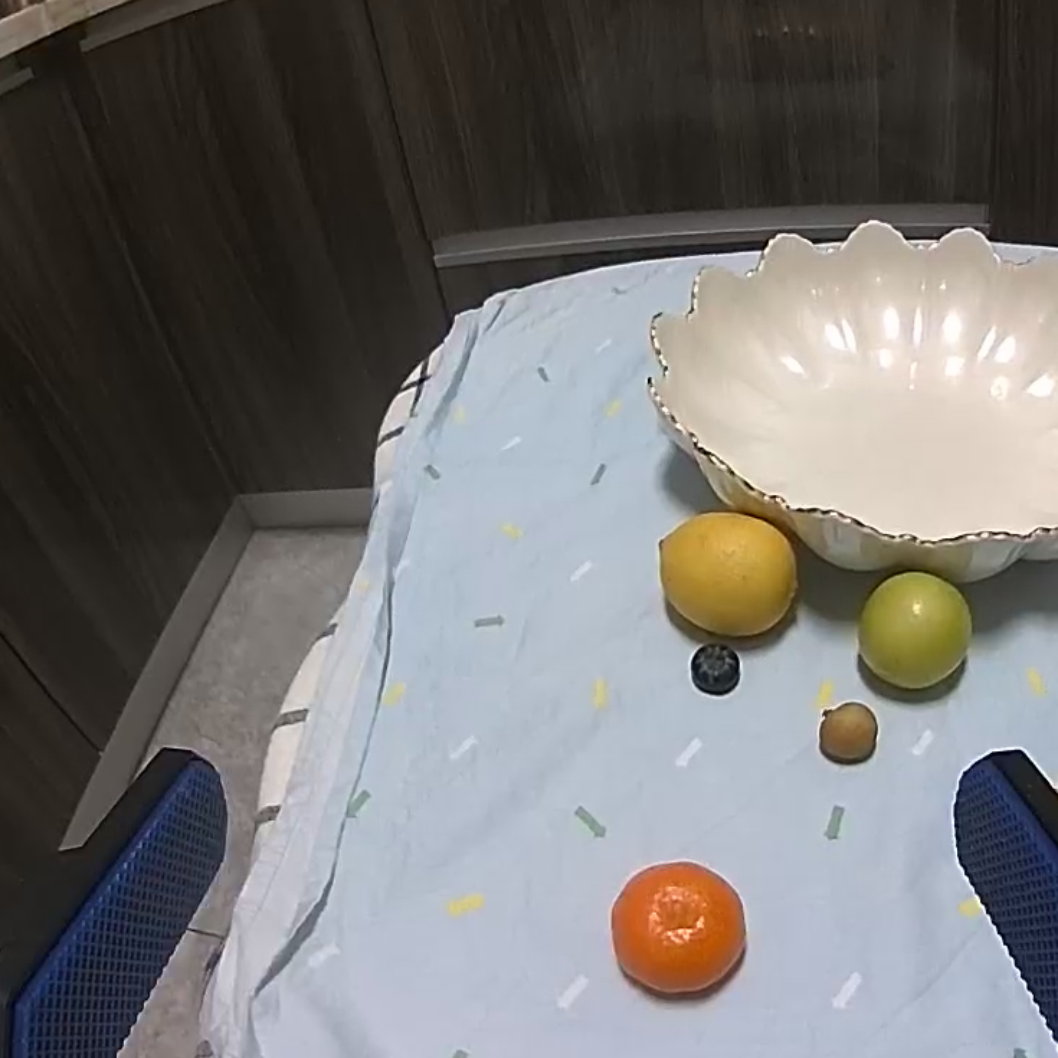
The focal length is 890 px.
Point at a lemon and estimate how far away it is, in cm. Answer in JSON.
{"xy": [724, 569], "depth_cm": 36.7}
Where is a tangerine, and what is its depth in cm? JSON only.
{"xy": [675, 926], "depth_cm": 26.3}
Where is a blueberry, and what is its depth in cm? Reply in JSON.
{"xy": [716, 667], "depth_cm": 37.1}
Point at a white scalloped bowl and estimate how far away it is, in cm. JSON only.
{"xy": [932, 406], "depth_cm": 49.0}
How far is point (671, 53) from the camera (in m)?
0.733
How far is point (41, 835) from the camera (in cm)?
75.2
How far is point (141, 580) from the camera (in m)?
0.967
